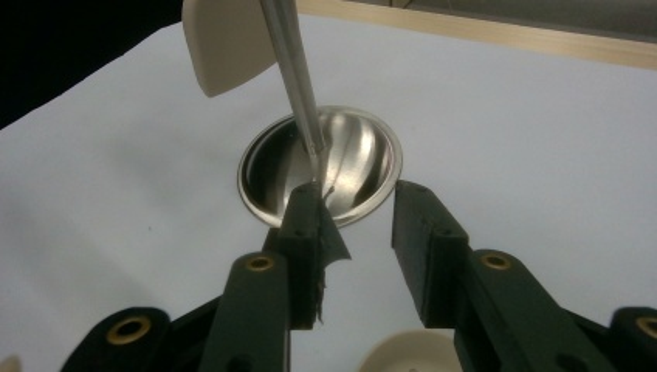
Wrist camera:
Prompt: Work out how far pixel (626, 72) is from the camera's viewpoint. [cm] Roughly is fine. Tell me briefly.
Response: It's about 33 centimeters away.

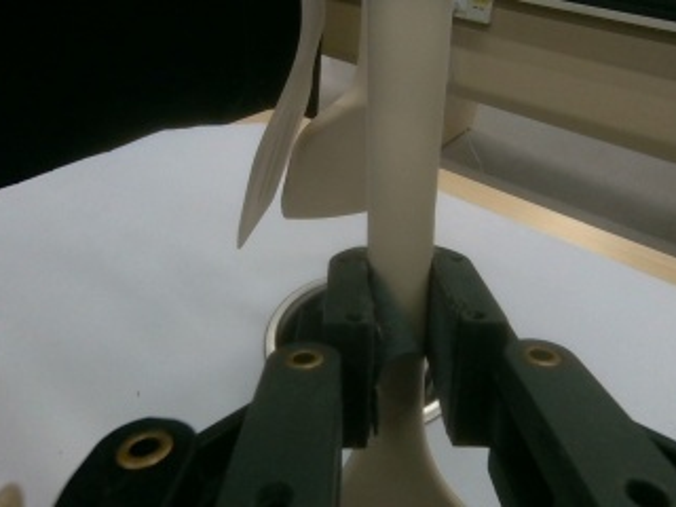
Prompt: Work out how far pixel (203, 205) is from the camera's viewpoint. [cm] Roughly is fine. Tell me briefly.
Response: It's about 46 centimeters away.

